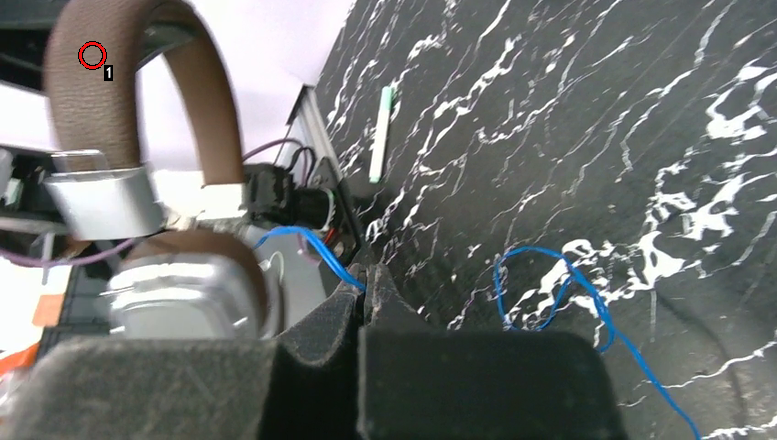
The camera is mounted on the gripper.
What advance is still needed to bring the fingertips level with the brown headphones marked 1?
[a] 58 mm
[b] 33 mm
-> [a] 58 mm
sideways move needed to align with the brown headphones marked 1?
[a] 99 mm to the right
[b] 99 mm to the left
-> [b] 99 mm to the left
